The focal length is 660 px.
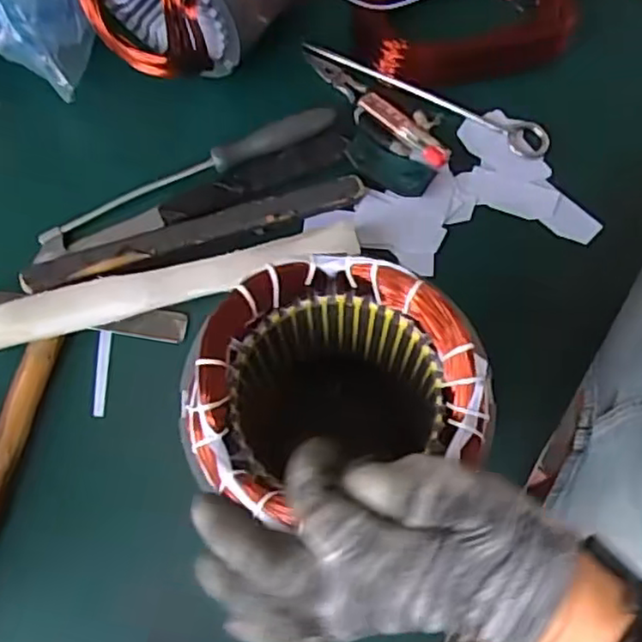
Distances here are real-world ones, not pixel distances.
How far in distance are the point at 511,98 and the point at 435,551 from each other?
0.443 meters

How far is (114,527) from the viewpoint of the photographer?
1.534ft

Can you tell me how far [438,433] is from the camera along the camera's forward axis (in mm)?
324

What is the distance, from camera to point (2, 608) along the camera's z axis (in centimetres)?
43.9

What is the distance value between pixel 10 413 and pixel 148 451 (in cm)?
9.9

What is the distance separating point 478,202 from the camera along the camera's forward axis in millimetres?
519

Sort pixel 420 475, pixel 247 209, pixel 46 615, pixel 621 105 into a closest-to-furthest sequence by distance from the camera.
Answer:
1. pixel 420 475
2. pixel 46 615
3. pixel 247 209
4. pixel 621 105

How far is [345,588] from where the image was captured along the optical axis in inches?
10.45

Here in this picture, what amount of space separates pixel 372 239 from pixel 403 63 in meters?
0.149

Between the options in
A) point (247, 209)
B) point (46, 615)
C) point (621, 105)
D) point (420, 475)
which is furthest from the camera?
point (621, 105)

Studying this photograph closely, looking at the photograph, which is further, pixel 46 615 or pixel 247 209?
pixel 247 209

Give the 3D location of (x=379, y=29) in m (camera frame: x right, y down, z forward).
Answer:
(0.051, -0.251, 0.568)

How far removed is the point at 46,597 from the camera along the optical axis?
0.442 m

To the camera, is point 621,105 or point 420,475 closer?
point 420,475

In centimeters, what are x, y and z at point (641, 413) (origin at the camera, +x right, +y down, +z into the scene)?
(22.4, 6.4, 46.1)

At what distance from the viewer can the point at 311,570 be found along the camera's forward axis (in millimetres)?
269

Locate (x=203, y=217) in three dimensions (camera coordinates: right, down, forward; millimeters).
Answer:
(-90, -79, 506)

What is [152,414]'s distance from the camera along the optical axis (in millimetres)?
495

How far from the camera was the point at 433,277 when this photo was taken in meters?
0.501

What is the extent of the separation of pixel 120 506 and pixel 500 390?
0.288 meters

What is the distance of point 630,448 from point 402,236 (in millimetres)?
223

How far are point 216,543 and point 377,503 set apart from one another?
7.4cm

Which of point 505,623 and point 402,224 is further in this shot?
point 402,224
